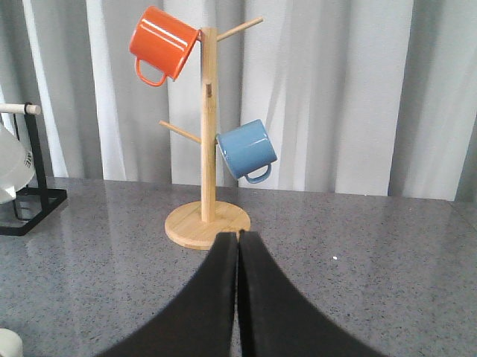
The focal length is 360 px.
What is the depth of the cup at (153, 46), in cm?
41.6
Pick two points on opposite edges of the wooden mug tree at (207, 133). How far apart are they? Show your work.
True size ≈ 29.1 cm
Edges: (200, 248), (214, 28)
Size in pixels = sqrt((214 - 200)^2 + (248 - 28)^2) = 220 px
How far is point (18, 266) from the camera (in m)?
0.465
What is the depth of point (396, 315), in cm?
40.6
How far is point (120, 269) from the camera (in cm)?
46.3
